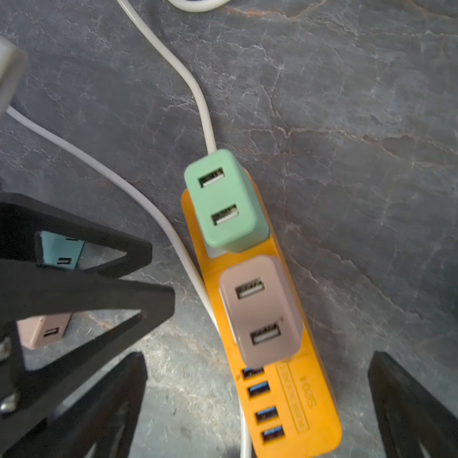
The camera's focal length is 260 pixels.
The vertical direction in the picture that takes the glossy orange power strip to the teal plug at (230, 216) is up.
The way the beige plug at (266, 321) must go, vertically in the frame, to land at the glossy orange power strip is down.
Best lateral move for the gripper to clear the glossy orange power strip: left.
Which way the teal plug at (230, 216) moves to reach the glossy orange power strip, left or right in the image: right.
